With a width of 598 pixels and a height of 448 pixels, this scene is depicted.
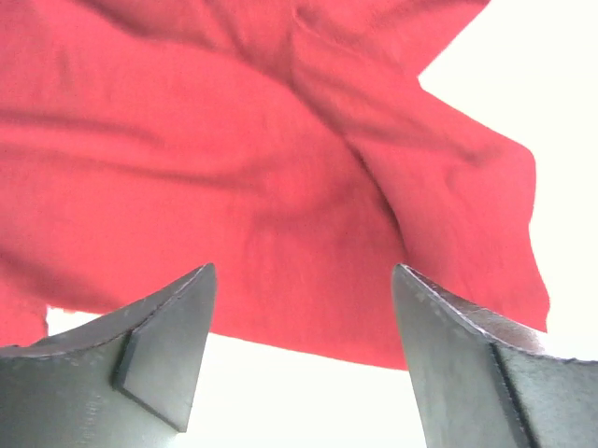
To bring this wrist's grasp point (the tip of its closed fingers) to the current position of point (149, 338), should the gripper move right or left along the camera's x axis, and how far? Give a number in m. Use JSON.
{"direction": "left", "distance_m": 0.036}

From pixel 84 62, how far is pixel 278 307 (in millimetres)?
196

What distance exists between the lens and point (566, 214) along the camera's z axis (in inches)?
7.74

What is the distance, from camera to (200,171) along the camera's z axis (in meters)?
0.228

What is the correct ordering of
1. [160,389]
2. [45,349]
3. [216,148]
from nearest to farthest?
[45,349], [160,389], [216,148]

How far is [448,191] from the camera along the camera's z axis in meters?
0.205

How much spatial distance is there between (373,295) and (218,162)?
125 mm

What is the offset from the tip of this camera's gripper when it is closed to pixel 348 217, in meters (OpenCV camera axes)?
(0.026, -0.025, 0.068)

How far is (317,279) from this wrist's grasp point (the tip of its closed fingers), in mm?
82

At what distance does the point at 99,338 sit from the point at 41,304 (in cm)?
25.7

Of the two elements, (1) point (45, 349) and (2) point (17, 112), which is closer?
(1) point (45, 349)

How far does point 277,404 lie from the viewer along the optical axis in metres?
0.257

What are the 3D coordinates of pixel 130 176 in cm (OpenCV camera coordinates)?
(-11.4, -3.4, 23.7)

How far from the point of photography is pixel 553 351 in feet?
0.206

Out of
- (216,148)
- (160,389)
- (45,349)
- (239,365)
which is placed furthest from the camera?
(239,365)

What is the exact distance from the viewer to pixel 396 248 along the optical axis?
21.7 centimetres

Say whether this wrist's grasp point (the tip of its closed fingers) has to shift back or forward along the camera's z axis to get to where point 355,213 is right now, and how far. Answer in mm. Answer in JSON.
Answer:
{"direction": "forward", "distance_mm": 67}

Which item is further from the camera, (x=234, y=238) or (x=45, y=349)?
(x=234, y=238)

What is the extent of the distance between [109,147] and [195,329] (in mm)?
169

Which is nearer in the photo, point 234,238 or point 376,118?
point 376,118

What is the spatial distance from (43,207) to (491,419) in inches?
11.48

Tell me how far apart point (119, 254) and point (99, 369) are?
0.680 feet

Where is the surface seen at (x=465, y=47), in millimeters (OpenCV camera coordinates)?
(82, -94, 187)

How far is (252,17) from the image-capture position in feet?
0.664

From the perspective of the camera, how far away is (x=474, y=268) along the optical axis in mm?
212

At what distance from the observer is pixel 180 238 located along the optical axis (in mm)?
240

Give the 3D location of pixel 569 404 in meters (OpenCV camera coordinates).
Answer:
(0.039, 0.026, 0.054)
